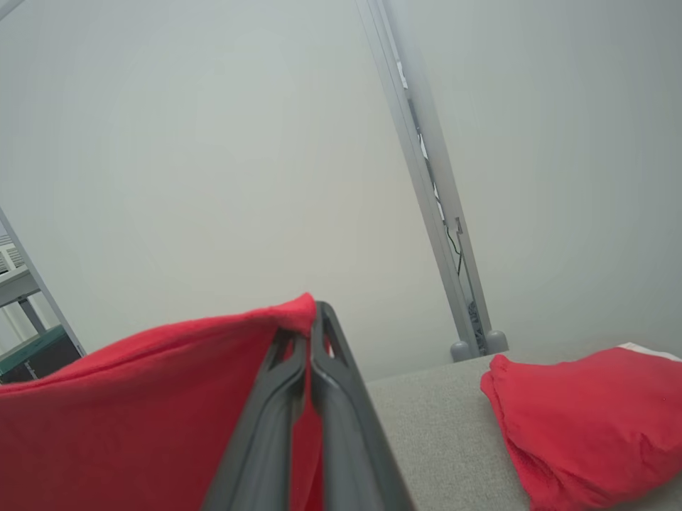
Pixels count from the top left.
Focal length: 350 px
What is the distance between the camera and the point at (360, 222)?
A. 33.4 cm
B. 15.5 cm
C. 71.7 cm
C. 71.7 cm
How far would I have to move to get from the point at (550, 160) to the point at (61, 91) in a straight line?
A. 51.6 cm
B. 97.0 cm
B. 97.0 cm
Need depth of the point at (161, 189) from the camera.
A. 73.7 cm
B. 202.6 cm
C. 122.2 cm
A. 73.7 cm
